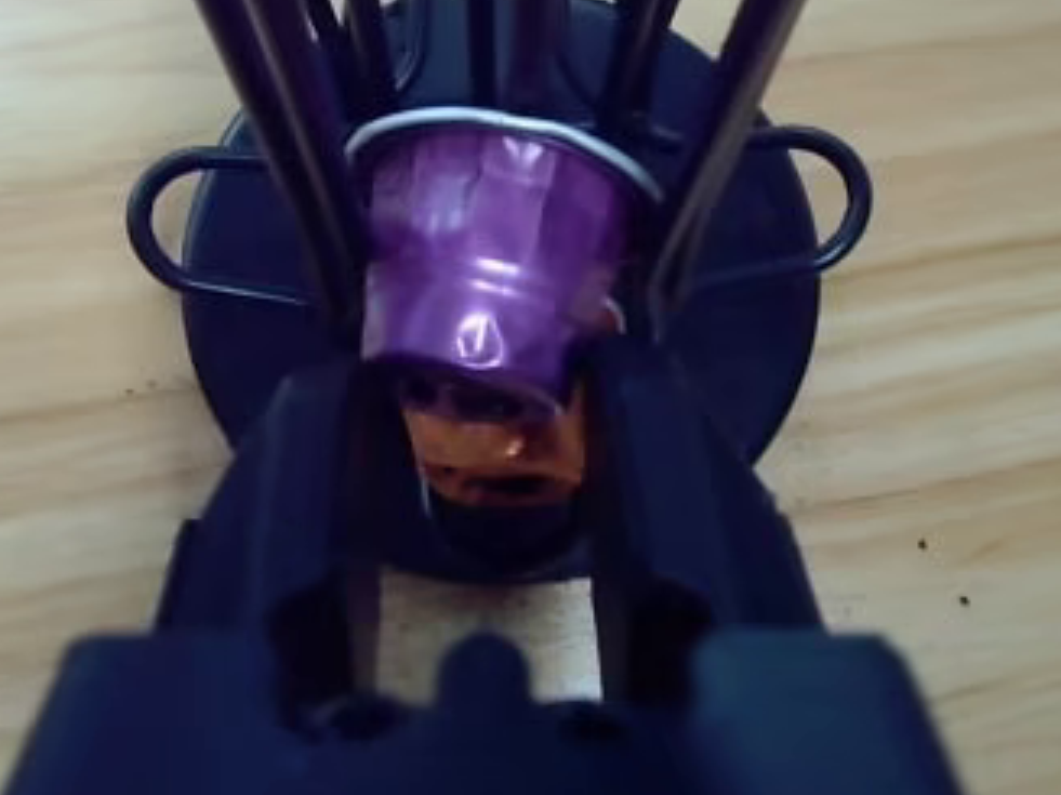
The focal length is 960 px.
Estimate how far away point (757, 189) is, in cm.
17.2
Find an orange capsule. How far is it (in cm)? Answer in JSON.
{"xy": [501, 413], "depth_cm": 10.5}
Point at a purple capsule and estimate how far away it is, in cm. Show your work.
Position in the image: (501, 238)
Edge pixels: (445, 375), (519, 119)
Apparent size = √((519 - 445)² + (375 - 119)²) = 266 px
Actual size ≈ 2.9 cm
Distance from the camera = focal length · actual size / apparent size = 960 · 2.9 / 266 = 10.5 cm
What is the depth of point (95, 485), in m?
0.165
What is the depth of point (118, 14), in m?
0.189
